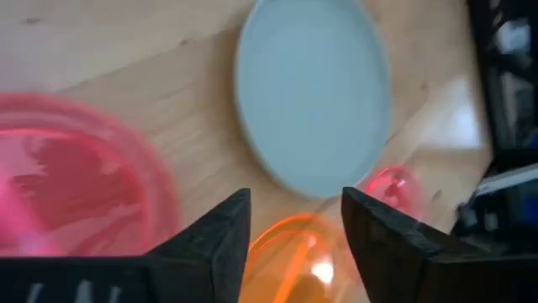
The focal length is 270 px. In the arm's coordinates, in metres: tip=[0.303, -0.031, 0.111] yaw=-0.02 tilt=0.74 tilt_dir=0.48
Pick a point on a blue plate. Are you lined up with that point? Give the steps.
Blue plate: at (313, 93)
Where the gripper would land if lowered vertically: (188, 178)
Error right in the picture ~ 0.122 m
Error up in the picture ~ 0.075 m
Picture right, in the arm's axes = (cos(yaw), sin(yaw)) = (cos(-0.02), sin(-0.02)) = (1.000, -0.020)
Picture up, in the arm's axes = (-sin(yaw), cos(yaw)) = (0.020, 1.000)
Move = error right * picture right + error up * picture up = 0.122 * (1.000, -0.020) + 0.075 * (0.020, 1.000) = (0.123, 0.073) m
Target = tip + move = (0.303, -0.031) + (0.123, 0.073) = (0.426, 0.042) m
Length of the move = sqrt(0.123**2 + 0.073**2) = 0.143 m
Lined up (within 0.02 m)? 0.143 >= 0.02, so no
